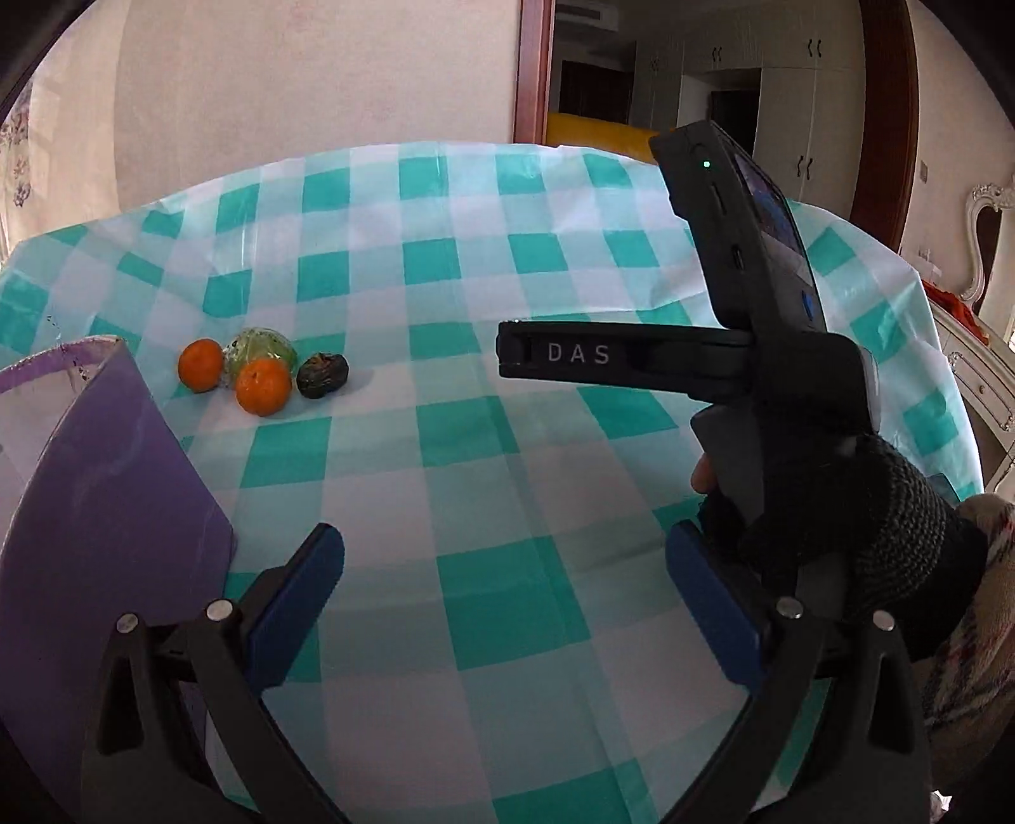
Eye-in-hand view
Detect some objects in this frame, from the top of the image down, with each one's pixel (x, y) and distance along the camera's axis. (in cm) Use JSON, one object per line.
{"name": "green plastic-wrapped item", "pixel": [251, 344], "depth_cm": 25.4}
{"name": "orange fruit", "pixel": [200, 366], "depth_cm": 24.3}
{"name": "dark dried fruit", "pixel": [322, 374], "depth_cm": 25.2}
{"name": "orange fruit", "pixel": [263, 385], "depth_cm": 22.5}

